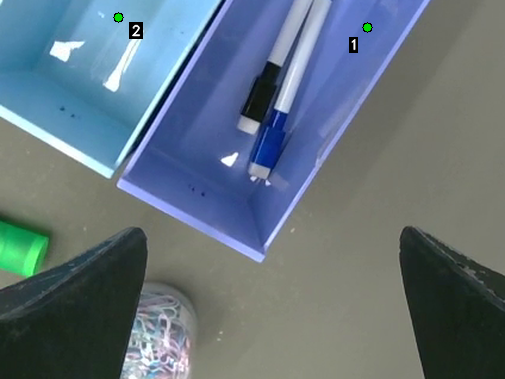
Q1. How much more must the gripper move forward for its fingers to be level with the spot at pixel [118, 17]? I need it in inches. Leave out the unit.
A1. 5.8

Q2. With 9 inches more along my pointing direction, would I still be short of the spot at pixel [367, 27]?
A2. no

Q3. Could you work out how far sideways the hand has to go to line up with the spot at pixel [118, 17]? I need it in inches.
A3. left by 3.4

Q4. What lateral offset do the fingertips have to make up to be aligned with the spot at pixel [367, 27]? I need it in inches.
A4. right by 2.0

